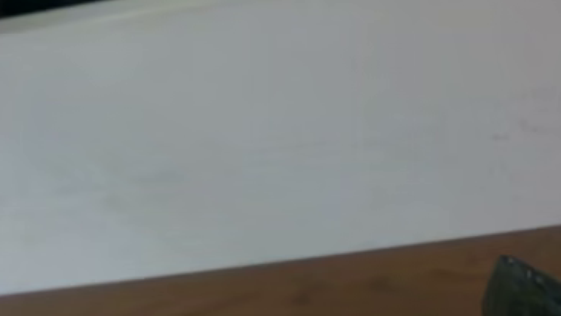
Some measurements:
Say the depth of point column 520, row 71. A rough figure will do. About 24 inches
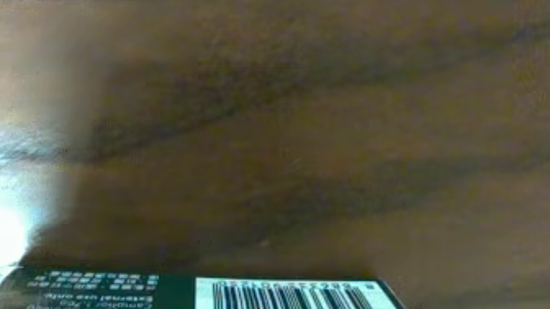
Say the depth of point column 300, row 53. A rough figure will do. About 3 inches
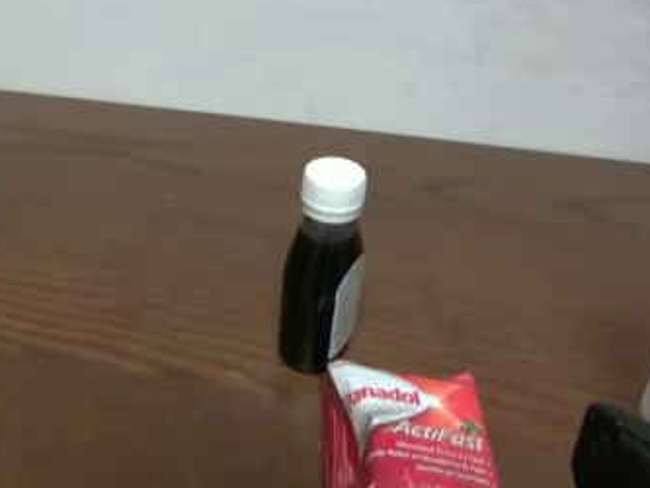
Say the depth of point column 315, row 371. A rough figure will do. About 13 inches
